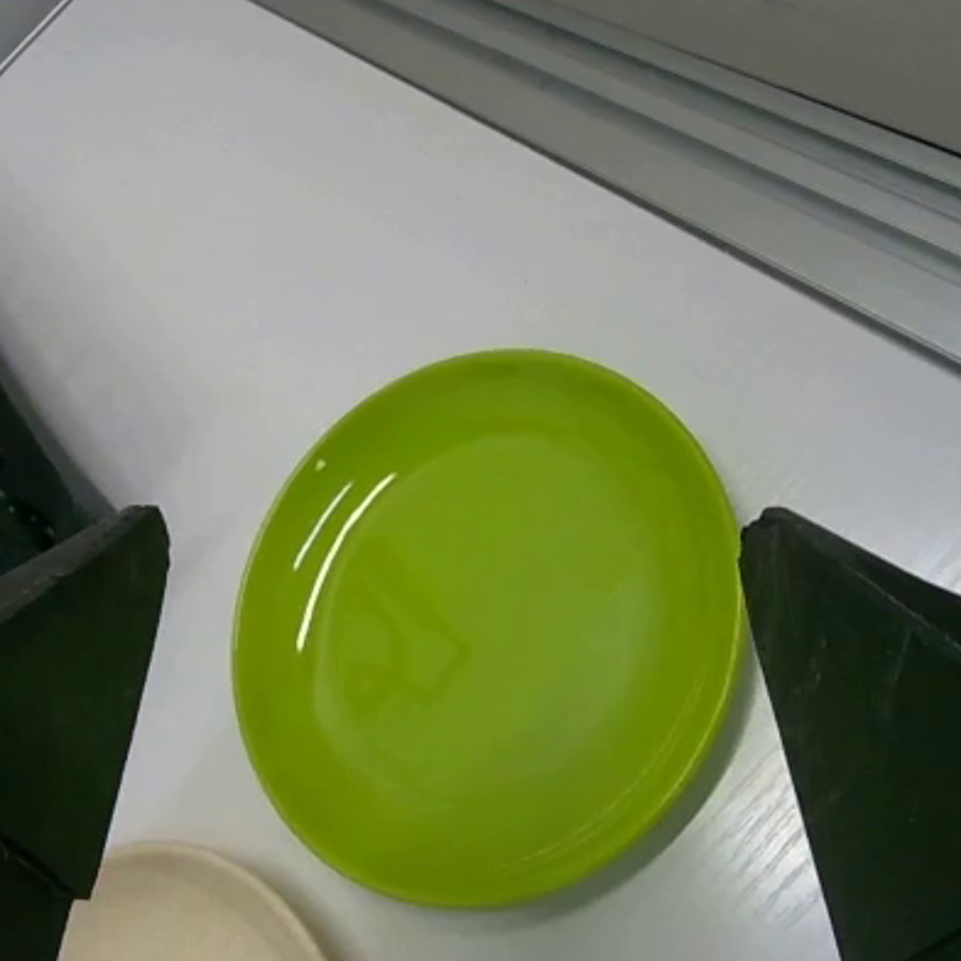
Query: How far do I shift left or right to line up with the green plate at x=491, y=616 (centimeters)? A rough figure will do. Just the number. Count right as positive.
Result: 1
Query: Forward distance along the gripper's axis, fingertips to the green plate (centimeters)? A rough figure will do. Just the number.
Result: 5
